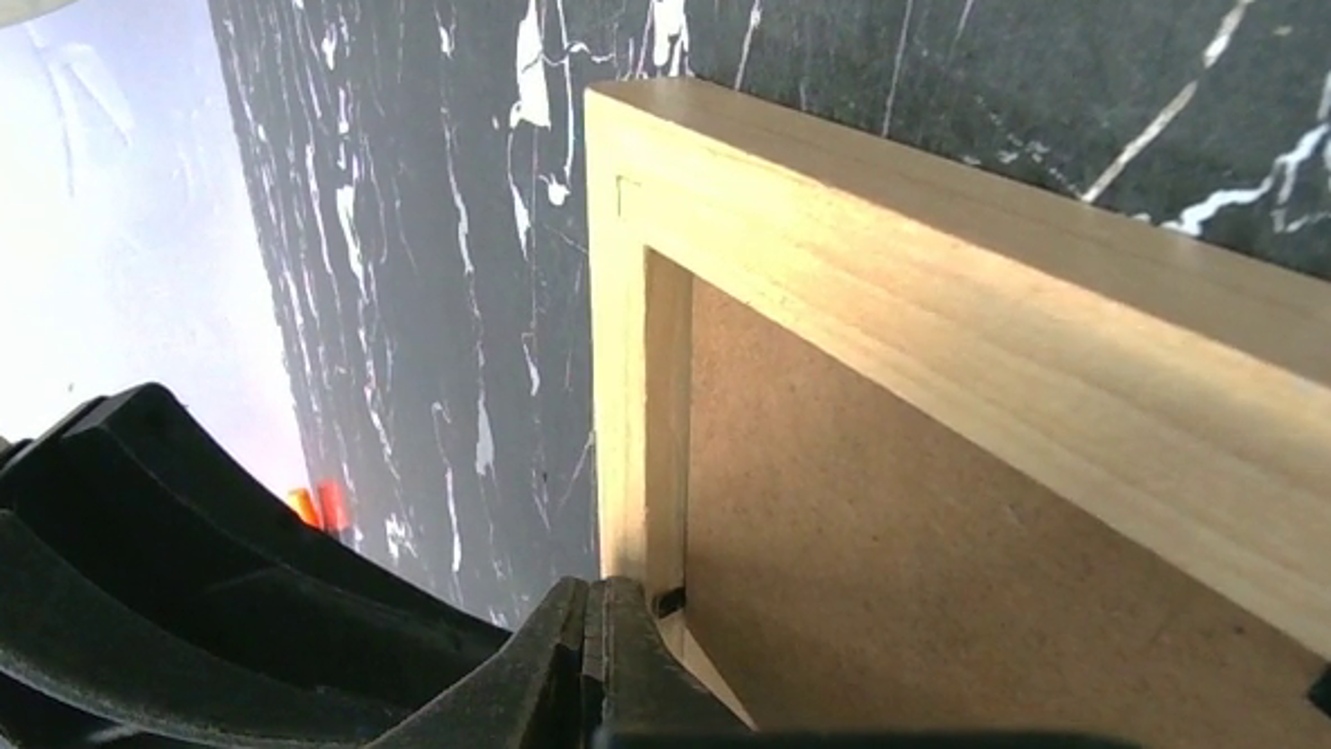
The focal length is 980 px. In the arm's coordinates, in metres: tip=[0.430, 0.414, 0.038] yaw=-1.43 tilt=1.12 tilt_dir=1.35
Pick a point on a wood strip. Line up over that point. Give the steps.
Wood strip: at (1329, 446)
Spot straight below the gripper: (710, 556)
Error right in the image ≈ 0.085 m
Error up in the image ≈ 0.067 m
Image right, in the arm's axes = (cos(yaw), sin(yaw)) = (cos(-1.43), sin(-1.43)) = (0.140, -0.990)
Image up, in the arm's axes = (-sin(yaw), cos(yaw)) = (0.990, 0.140)
Move = error right × image right + error up × image up = 0.085 × (0.140, -0.990) + 0.067 × (0.990, 0.140) = (0.078, -0.075) m
Target = tip + move = (0.430, 0.414) + (0.078, -0.075) = (0.508, 0.339) m
Length of the move = √(0.078² + (-0.075)²) = 0.108 m
Already lined up (within 0.02 m)? 0.108 ≥ 0.02, so no
